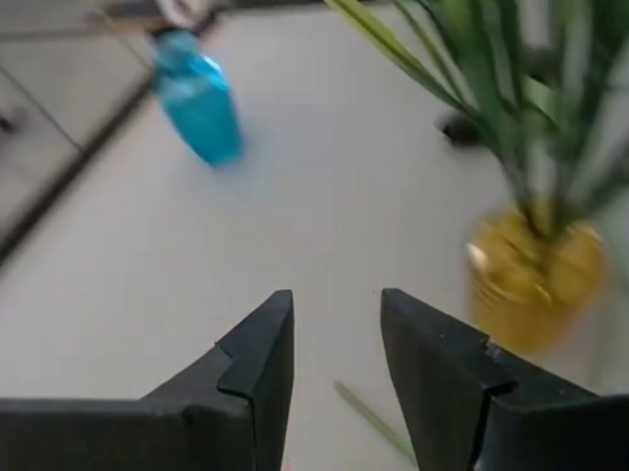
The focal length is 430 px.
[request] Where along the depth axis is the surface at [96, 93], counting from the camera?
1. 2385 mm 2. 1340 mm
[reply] 1. 2385 mm
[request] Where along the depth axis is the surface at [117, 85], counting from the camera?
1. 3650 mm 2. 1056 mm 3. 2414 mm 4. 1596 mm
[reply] 3. 2414 mm
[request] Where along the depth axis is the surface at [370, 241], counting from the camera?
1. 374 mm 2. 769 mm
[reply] 1. 374 mm
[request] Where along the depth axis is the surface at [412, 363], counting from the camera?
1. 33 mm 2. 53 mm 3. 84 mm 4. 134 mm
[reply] 3. 84 mm
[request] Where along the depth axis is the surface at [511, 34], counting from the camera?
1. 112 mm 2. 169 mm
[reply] 2. 169 mm
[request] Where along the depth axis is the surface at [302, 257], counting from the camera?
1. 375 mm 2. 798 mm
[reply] 1. 375 mm
